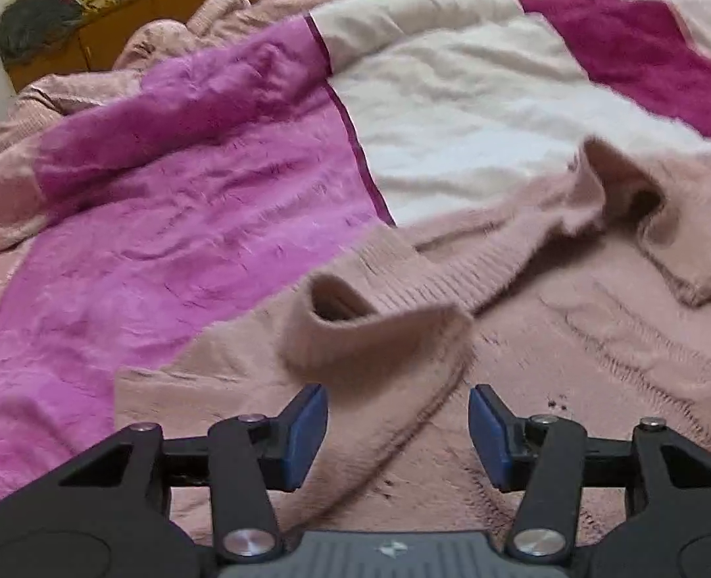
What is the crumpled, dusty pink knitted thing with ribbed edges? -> a sweater
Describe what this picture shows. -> A black two-fingered gripper is held over a crumpled dusty pink knitted garment lying on a purple, white and magenta cover.
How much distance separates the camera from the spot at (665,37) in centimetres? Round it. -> 46cm
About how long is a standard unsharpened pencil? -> about 19 cm
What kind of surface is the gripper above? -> a bed with a blanket on it
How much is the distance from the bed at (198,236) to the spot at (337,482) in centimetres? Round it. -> 30cm
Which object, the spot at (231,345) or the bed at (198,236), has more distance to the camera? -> the bed at (198,236)
